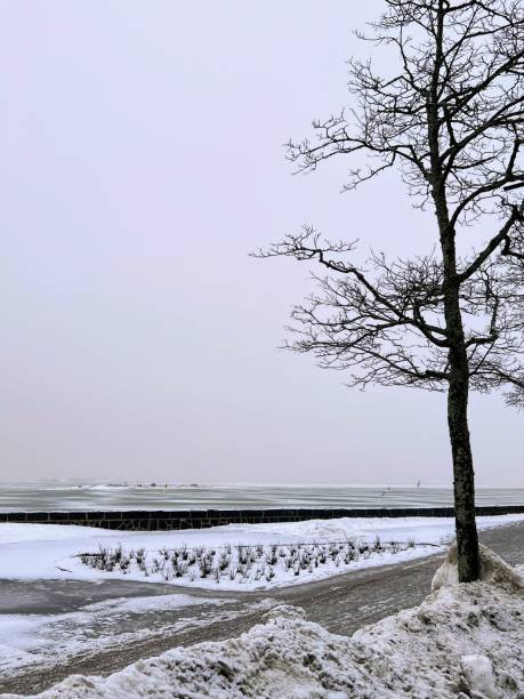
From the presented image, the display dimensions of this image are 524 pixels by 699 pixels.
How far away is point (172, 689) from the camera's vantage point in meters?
3.29

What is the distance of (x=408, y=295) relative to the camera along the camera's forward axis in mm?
9242

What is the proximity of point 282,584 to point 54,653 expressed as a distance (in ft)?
17.9

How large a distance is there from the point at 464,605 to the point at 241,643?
122 inches

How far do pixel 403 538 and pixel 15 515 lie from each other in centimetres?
1316

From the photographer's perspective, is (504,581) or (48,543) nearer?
(504,581)

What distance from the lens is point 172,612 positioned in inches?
376

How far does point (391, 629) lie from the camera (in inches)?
206

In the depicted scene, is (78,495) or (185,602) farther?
(78,495)

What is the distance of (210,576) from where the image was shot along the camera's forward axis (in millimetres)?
12648

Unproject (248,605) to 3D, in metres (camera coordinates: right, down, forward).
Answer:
(-0.21, 3.88, 10.02)

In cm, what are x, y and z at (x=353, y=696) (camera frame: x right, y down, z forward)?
(53, 201, 384)

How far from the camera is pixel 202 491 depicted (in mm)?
78375

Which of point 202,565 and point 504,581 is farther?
point 202,565

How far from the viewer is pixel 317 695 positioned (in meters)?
3.70

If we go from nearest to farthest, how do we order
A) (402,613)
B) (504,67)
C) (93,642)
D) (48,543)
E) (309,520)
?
(402,613) → (93,642) → (504,67) → (48,543) → (309,520)

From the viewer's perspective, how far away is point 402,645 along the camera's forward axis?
4.91 meters

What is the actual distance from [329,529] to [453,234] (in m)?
14.0

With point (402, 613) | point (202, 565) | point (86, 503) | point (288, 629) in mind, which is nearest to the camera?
point (288, 629)

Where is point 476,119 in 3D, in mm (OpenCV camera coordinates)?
(3369, -3611, 10398)

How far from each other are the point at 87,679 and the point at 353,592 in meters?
8.51

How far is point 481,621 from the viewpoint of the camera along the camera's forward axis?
6.02 meters

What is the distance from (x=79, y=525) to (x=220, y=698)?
20.2 m
